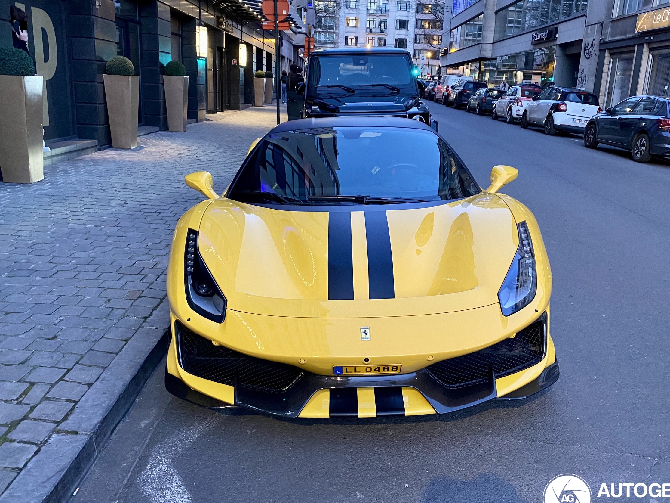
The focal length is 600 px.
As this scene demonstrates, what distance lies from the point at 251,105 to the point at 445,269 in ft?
96.6

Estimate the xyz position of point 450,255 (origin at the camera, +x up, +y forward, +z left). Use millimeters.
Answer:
(-18, 3034, -586)

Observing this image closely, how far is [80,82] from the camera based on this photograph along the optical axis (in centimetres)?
1105

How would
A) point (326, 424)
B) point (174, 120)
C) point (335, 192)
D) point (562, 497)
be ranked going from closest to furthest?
point (562, 497), point (326, 424), point (335, 192), point (174, 120)

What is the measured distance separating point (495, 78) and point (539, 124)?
31755mm

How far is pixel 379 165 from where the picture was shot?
3915 millimetres

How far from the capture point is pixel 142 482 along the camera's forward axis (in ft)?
8.31

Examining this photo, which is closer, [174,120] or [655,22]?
[174,120]

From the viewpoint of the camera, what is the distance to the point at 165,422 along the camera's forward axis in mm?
2971

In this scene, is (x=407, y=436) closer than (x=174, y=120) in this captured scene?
Yes

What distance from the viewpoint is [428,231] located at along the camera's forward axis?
10.6ft

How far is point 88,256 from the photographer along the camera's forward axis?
5.10m

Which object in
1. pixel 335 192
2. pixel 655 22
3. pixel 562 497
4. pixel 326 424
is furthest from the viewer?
pixel 655 22

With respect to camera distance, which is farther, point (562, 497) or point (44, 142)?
point (44, 142)

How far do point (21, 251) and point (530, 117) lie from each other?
19.5 meters

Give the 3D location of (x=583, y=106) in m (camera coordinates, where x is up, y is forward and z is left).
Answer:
(4.69, 19.09, -8.03)

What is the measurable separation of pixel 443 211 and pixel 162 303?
2.01 metres

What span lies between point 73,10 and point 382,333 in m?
10.8

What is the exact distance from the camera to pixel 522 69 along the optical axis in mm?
42378

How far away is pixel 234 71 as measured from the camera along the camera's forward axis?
25698mm

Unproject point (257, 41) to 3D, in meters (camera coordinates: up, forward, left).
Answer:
(10.92, 30.99, 4.05)

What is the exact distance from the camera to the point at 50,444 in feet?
8.41

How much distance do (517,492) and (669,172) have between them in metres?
12.3
